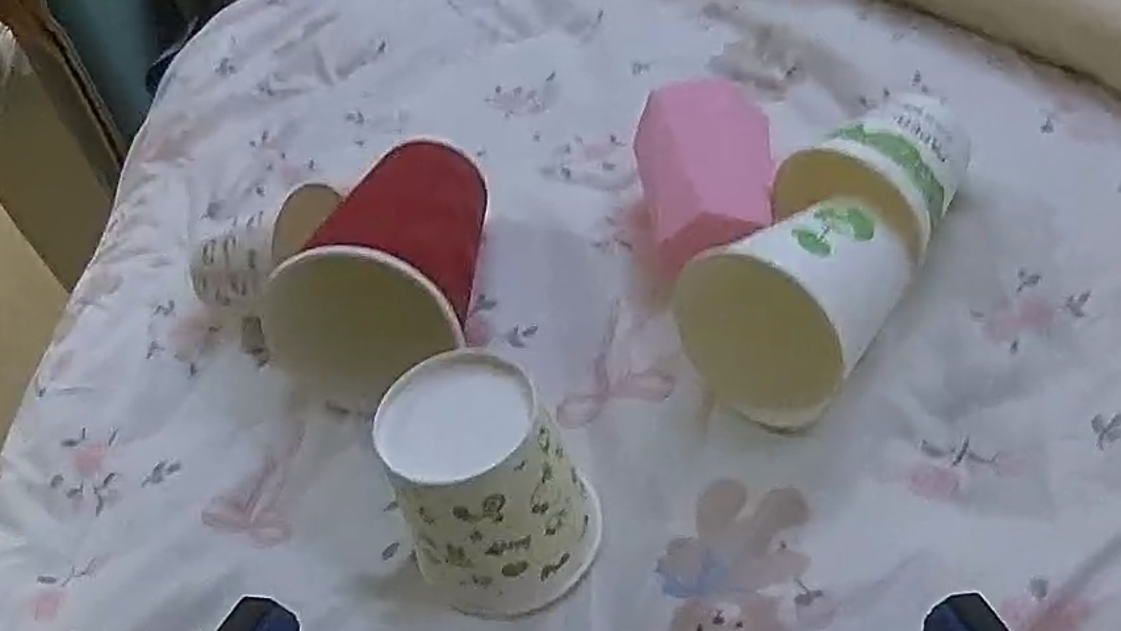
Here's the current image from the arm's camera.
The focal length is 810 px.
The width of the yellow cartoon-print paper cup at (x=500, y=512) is 55 mm.
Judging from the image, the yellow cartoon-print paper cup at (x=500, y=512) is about 91 mm long.
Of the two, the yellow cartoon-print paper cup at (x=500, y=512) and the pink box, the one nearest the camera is the yellow cartoon-print paper cup.
